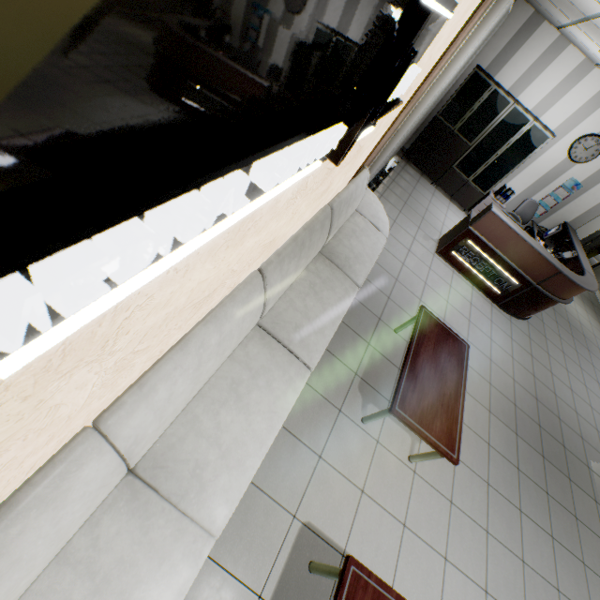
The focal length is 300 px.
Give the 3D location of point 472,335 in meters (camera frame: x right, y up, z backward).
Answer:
(2.83, -0.58, -4.94)

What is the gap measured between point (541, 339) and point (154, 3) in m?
7.75

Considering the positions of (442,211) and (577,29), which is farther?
(442,211)

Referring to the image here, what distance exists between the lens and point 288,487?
244 cm

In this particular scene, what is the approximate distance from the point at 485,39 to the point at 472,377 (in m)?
5.20

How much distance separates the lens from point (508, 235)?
511 centimetres

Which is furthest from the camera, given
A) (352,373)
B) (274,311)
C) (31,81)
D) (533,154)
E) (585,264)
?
(533,154)

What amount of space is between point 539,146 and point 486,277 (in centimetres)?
335

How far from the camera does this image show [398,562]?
254cm

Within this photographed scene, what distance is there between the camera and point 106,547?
1.35 meters

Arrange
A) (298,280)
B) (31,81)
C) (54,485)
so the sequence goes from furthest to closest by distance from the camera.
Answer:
(298,280) > (54,485) > (31,81)

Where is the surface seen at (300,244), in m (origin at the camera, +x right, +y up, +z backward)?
(0.00, 0.45, -2.41)

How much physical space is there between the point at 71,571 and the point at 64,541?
6.2 inches

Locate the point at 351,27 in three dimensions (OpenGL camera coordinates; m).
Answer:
(0.13, 0.68, -0.74)

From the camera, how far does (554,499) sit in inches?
151

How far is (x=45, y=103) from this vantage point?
11.7 inches

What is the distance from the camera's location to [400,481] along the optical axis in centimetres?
294

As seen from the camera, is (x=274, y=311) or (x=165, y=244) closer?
(x=165, y=244)

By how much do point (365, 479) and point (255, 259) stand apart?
88.4 inches

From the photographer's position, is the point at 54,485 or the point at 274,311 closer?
the point at 54,485

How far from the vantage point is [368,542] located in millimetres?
2508

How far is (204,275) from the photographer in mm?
1398

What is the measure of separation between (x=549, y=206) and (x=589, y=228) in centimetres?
103
